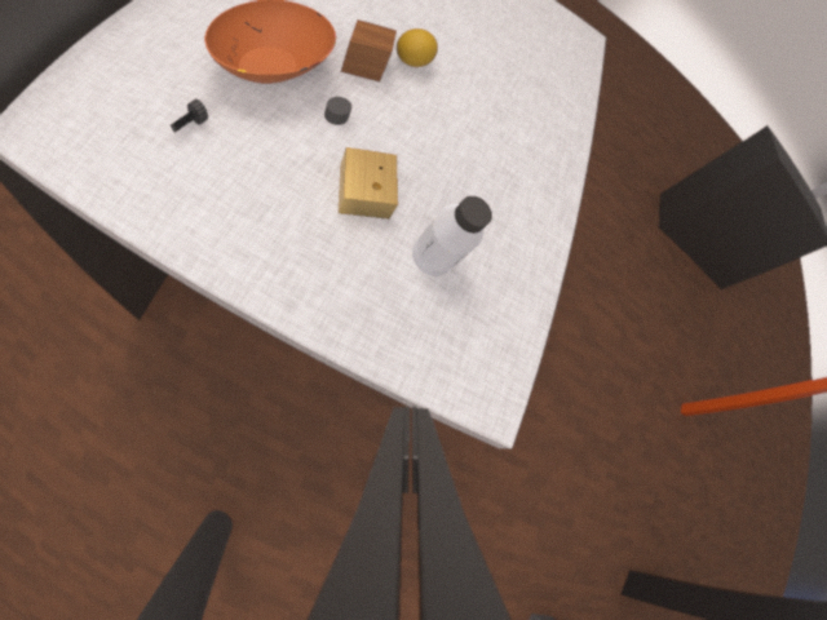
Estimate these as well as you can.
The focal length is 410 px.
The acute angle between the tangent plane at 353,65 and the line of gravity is 0°.
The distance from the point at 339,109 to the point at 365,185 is 11.3 cm.
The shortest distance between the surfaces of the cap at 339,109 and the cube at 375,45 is 6.5 cm.
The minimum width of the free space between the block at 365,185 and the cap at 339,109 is 5.5 cm.
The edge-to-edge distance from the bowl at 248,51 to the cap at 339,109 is 4.0 cm.
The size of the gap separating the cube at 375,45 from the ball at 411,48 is 0.8 cm.
